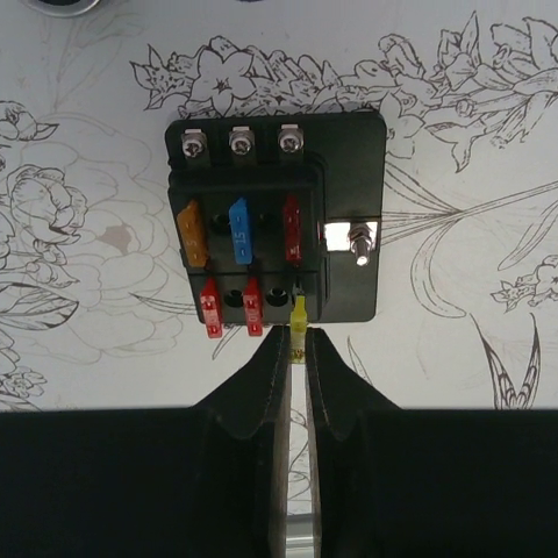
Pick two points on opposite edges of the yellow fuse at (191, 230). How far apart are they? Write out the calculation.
Physical span ≈ 2.0 cm
Endpoints: (186, 206), (199, 266)
Span in the image = √((199 − 186)² + (266 − 206)²) = 61 px
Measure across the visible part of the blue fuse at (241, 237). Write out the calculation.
Physical span ≈ 2.0 cm
Endpoints: (236, 202), (245, 264)
Span in the image = √((245 − 236)² + (264 − 202)²) = 63 px
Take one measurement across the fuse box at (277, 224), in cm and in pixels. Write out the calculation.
Physical span ≈ 7.0 cm
Endpoints: (176, 229), (381, 220)
Span in the image = √((381 − 176)² + (229 − 220)²) = 205 px
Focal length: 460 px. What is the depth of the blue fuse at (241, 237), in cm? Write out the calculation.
Distance from the camera = focal length × physical span / span in the image = 460 × 2.0 / 63 = 14.6 cm
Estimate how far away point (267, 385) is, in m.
0.093
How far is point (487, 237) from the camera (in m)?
0.171
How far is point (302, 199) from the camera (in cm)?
13.7
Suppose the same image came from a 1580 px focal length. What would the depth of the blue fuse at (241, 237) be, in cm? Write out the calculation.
Distance from the camera = focal length × physical span / span in the image = 1580 × 2.0 / 63 = 50.2 cm
